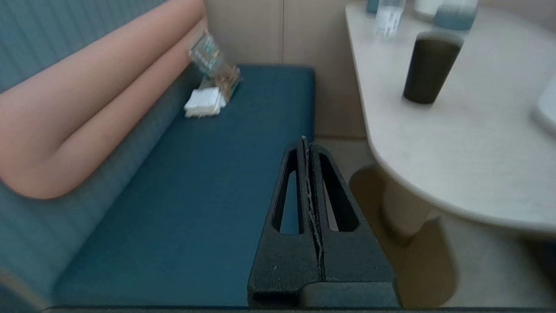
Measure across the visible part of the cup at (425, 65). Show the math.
Real size ≈ 7.2 cm
Endpoints: (411, 59), (448, 75)
Apparent size = sqrt((448 - 411)^2 + (75 - 59)^2) = 40 px
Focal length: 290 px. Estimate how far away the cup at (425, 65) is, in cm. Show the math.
Depth = focal length * real size / apparent size = 290 * 7.2 / 40 = 52.2 cm
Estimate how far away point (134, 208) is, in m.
0.69
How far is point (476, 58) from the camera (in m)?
0.74
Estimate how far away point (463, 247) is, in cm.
113.1
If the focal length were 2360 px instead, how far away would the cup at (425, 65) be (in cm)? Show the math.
Depth = focal length * real size / apparent size = 2360 * 7.2 / 40 = 424.8 cm
